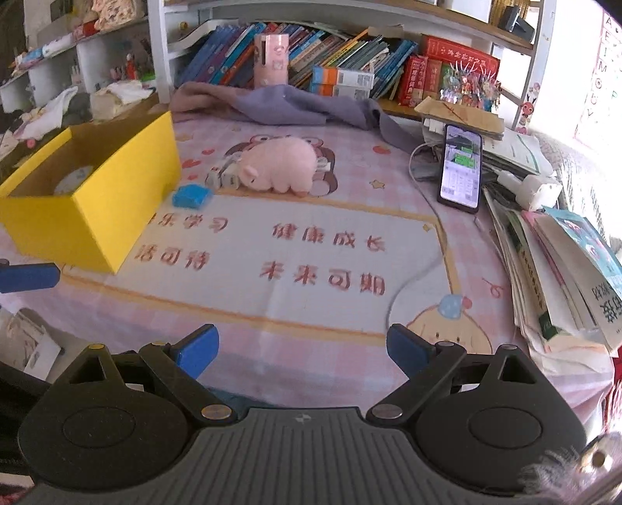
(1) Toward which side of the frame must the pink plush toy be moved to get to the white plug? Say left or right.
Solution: right
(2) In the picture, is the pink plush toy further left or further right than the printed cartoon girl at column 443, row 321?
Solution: left
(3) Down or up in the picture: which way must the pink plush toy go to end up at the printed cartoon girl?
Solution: down
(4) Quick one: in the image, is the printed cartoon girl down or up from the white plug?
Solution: down
